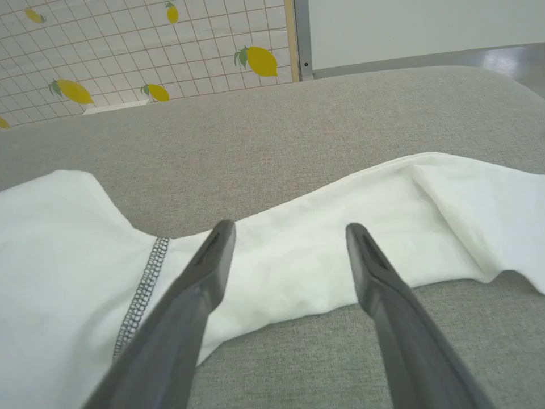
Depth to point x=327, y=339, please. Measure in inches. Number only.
6
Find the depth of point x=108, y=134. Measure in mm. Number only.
330
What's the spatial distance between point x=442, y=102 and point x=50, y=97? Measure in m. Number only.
1.09
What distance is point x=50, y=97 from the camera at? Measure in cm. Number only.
88
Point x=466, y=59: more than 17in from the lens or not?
yes
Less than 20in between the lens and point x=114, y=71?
no
